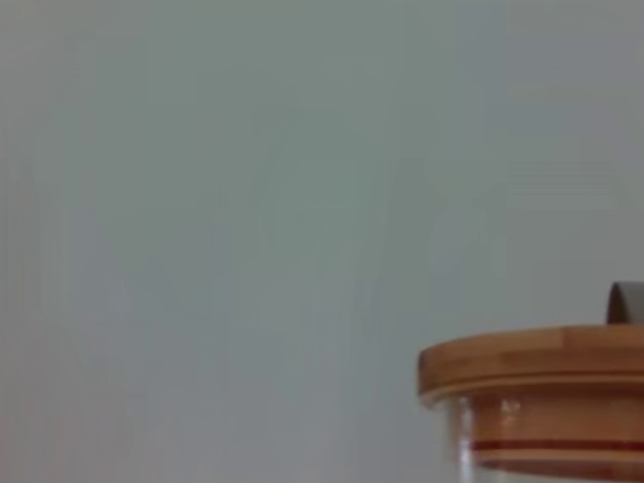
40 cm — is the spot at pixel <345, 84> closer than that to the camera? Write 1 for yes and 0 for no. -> 0
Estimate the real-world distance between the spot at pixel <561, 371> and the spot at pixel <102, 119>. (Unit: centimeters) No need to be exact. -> Best guess: 52 cm.
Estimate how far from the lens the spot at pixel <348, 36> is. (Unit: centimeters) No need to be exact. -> It's 60 cm away.
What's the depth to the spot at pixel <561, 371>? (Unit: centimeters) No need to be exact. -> 27 cm, roughly.
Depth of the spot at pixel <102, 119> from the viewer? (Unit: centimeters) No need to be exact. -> It's about 72 cm away.
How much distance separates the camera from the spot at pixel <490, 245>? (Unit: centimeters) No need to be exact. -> Looks like 53 cm.
